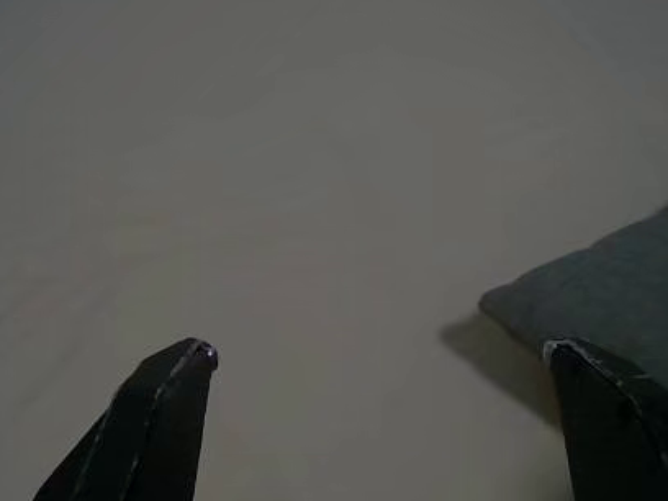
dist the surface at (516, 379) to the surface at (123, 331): 253 millimeters
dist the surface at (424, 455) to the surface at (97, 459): 325 millimeters
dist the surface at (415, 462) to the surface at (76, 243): 286 millimeters
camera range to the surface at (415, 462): 373 millimeters
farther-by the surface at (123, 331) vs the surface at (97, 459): 359 millimeters
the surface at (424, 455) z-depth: 375 millimeters
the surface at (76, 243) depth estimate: 481 millimeters
